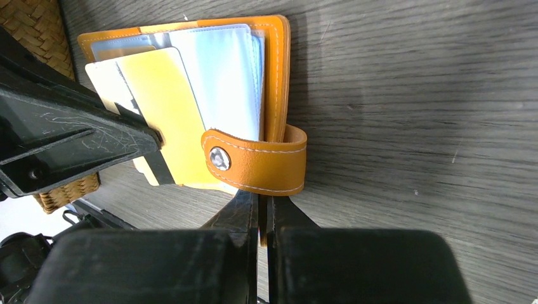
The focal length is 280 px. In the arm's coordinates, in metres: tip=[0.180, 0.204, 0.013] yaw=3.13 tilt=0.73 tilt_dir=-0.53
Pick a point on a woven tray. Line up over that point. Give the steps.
Woven tray: at (30, 17)
Going straight down, the gripper lands at: (270, 179)
Error right in the image: about -0.191 m
Error up in the image: about 0.072 m
Image right, in the arm's axes = (cos(yaw), sin(yaw)) = (cos(3.13), sin(3.13)) = (-1.000, 0.012)
Image up, in the arm's axes = (-sin(yaw), cos(yaw)) = (-0.012, -1.000)
Move = error right * image right + error up * image up = -0.191 * (-1.000, 0.012) + 0.072 * (-0.012, -1.000) = (0.190, -0.074) m
Goal = tip + move = (0.180, 0.204) + (0.190, -0.074) = (0.370, 0.130) m
Length of the move = sqrt(0.190^2 + (-0.074)^2) = 0.204 m
Lined up to begin with (within 0.02 m)? 0.204 >= 0.02, so no
